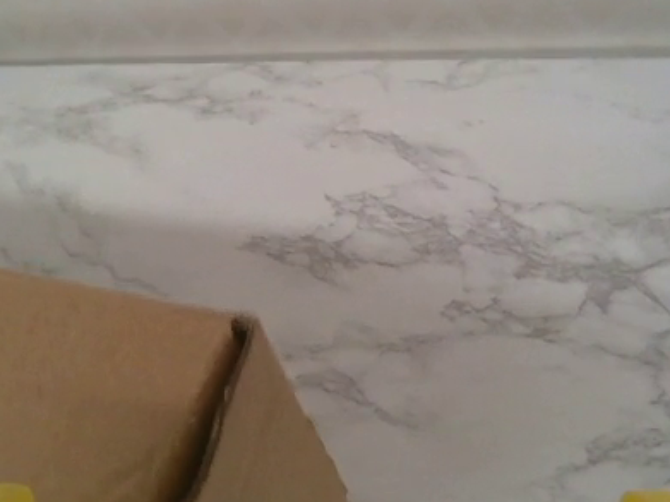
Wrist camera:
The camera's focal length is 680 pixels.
How far from the surface at <21, 442> is the surface at <323, 89> in inches? Answer in JSON.
Answer: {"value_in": 14.0}
Out of the surface at <221, 266> and the surface at <21, 442>, which one is the farther away? Answer in JSON.
Answer: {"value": "surface at <221, 266>"}
Which has the lower depth value, the surface at <323, 89> or the surface at <307, 372>? Answer in JSON.
Answer: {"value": "surface at <307, 372>"}
Find the distance between the surface at <386, 415> and the camera. Give it in inches. Answer in JSON.
Answer: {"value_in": 11.5}
Roughly how far is the surface at <307, 372> from the surface at <86, 499> in the actual scene in inches? Answer in JSON.
Answer: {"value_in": 7.8}
Could you figure out which of the surface at <316, 334> and the surface at <86, 499> is farther away? Answer in JSON.
Answer: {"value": "surface at <316, 334>"}
